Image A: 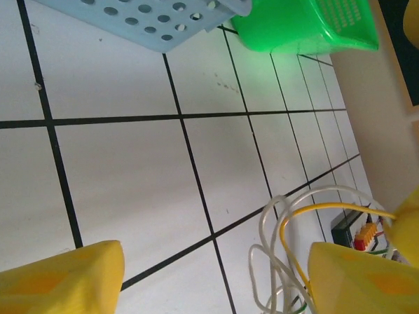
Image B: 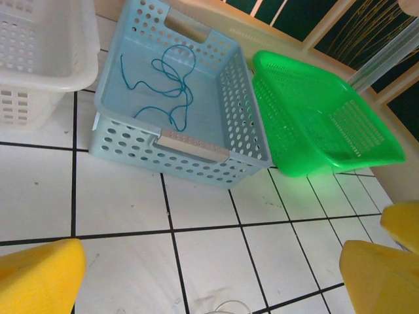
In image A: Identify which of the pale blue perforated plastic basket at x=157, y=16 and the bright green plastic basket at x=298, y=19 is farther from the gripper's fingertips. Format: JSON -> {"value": "bright green plastic basket"}
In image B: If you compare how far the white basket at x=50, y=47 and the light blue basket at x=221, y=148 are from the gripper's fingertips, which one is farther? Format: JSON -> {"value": "white basket"}
